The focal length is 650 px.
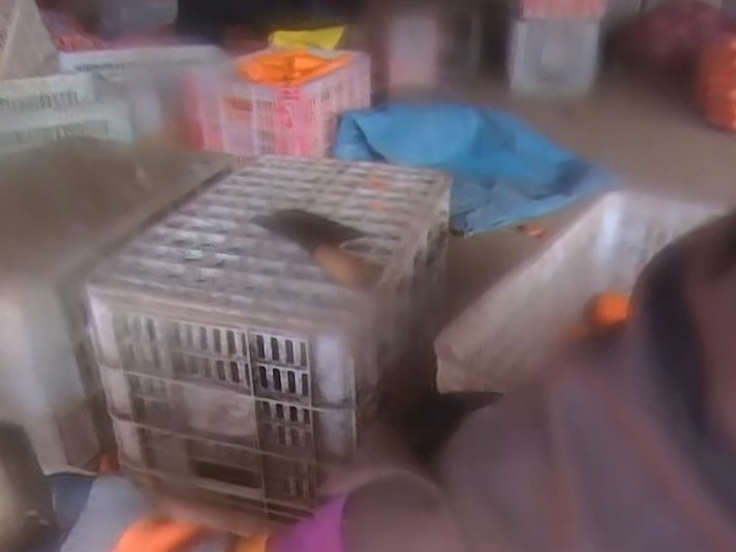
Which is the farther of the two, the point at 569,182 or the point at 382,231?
the point at 569,182

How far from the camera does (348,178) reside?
1.00 m

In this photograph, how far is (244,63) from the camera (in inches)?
77.62

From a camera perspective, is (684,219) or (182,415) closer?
(182,415)

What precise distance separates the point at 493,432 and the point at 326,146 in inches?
65.93

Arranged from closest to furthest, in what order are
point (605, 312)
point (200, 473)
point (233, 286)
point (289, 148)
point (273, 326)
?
point (273, 326) < point (233, 286) < point (200, 473) < point (605, 312) < point (289, 148)

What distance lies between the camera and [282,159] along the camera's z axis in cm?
104.9

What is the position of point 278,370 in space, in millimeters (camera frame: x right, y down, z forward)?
(-93, 98, 671)

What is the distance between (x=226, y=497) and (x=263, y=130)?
1.10m

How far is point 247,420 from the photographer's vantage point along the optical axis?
2.359ft

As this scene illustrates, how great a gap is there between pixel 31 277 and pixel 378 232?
408mm

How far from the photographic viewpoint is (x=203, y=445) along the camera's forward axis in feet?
2.52

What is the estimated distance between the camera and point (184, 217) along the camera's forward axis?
862mm

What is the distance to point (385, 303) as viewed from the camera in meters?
0.74

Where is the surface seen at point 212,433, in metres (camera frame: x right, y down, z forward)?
(-0.181, 0.184, 0.755)

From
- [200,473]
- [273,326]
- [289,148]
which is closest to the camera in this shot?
[273,326]

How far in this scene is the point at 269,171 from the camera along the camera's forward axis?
3.319 feet

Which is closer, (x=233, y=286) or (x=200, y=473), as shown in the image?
(x=233, y=286)

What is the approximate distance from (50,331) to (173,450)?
201mm

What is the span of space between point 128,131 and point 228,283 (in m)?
0.87

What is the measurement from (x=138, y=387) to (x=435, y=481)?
0.58m

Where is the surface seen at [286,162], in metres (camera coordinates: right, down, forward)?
(-0.131, -0.183, 1.047)

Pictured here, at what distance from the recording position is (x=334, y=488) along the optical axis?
729 mm
